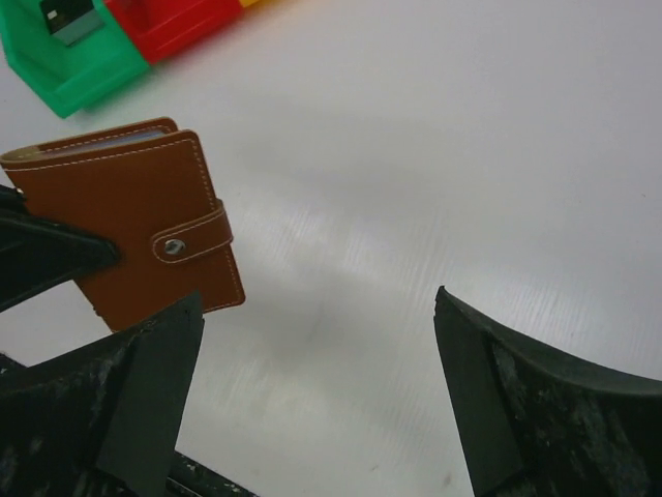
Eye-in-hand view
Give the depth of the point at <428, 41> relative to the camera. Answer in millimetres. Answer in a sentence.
Looking through the camera, the point at <428, 41> is about 415mm away.

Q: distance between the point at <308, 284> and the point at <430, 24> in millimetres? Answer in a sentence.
The real-world distance between the point at <308, 284> and the point at <430, 24> is approximately 296mm.

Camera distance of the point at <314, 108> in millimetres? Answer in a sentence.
From where the picture was taken, the point at <314, 108> is about 427mm away.

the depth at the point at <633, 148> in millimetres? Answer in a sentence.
The depth of the point at <633, 148> is 358mm.

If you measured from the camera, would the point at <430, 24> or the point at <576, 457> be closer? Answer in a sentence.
The nearer to the camera, of the point at <430, 24> and the point at <576, 457>, is the point at <576, 457>.

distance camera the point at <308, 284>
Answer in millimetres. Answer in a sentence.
The point at <308, 284> is at a depth of 395mm.

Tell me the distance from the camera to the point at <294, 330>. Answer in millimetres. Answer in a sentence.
The distance from the camera to the point at <294, 330> is 390mm.

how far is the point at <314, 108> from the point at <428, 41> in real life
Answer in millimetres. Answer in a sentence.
The straight-line distance between the point at <428, 41> and the point at <314, 108> is 135mm.

